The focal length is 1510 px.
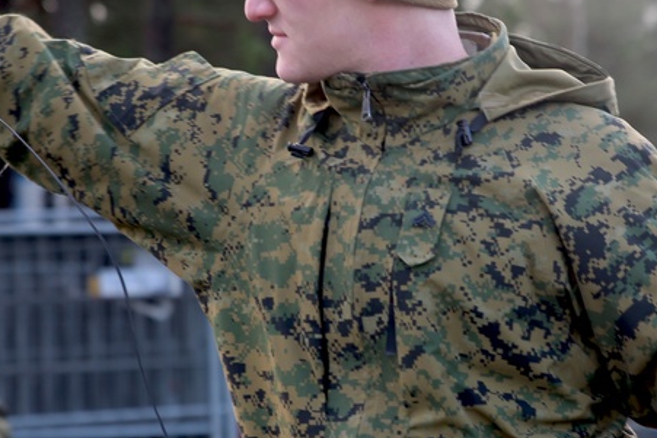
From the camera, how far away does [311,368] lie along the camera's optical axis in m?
2.10

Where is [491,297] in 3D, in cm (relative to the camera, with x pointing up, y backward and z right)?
(-11, -202, 22)

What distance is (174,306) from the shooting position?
7.74 meters

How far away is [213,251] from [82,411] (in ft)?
18.2

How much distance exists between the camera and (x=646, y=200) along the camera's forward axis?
202cm

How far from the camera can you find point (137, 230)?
228 centimetres

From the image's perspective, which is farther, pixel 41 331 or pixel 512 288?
pixel 41 331

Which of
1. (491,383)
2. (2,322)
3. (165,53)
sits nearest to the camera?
(491,383)

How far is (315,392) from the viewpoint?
6.86 ft

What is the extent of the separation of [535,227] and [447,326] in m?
0.18

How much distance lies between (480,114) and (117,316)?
18.6 feet

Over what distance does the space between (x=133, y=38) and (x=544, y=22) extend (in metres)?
31.2

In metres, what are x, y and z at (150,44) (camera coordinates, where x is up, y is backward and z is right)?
(1.40, -12.31, -1.43)

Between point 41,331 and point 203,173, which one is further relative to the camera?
point 41,331

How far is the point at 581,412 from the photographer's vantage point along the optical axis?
2033mm

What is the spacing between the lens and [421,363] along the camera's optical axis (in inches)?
79.3

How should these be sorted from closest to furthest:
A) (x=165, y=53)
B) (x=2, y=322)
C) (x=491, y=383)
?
(x=491, y=383) < (x=2, y=322) < (x=165, y=53)

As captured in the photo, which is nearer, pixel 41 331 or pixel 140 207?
pixel 140 207

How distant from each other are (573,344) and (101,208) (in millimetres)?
745

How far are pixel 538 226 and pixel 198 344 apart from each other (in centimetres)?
582

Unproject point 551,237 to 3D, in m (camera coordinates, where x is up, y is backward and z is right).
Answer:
(-0.03, -2.02, 0.30)

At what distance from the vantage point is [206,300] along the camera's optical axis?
2.27 m

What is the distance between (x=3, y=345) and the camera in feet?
24.8
